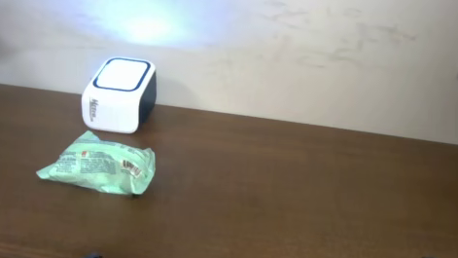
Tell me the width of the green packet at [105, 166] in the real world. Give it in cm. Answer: 5.5
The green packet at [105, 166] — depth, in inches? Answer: 13.9
